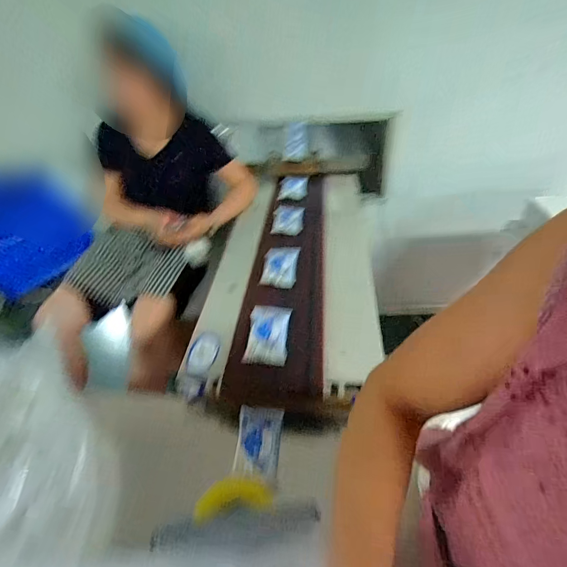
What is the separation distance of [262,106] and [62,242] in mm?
1419

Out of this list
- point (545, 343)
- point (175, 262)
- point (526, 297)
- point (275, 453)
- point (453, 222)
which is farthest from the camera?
point (453, 222)

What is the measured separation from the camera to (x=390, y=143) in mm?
1278

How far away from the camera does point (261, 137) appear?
124.8 centimetres

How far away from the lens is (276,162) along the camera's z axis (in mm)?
1336

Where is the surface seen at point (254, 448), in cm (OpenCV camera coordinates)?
(-5.3, 30.0, 63.6)

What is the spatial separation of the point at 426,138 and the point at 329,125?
36.7 cm

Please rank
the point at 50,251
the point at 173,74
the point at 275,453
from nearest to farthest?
the point at 275,453
the point at 173,74
the point at 50,251

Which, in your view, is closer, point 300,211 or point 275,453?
point 275,453

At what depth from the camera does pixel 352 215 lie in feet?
5.004

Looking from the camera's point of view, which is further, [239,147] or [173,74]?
[239,147]

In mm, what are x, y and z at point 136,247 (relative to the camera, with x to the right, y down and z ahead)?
(-484, -118, 1142)

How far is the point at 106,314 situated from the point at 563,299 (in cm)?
125.3

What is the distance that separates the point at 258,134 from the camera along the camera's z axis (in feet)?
4.044

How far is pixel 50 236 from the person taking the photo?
1838mm

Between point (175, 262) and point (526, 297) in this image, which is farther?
point (175, 262)

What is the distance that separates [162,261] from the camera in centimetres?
117.2

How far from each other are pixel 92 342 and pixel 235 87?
3.100 feet

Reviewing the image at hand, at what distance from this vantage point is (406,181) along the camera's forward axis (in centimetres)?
141.2

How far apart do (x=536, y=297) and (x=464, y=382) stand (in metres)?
0.092

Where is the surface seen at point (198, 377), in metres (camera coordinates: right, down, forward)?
(-0.173, 0.191, 0.704)

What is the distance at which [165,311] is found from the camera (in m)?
1.156

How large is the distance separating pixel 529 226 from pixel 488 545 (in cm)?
110.7
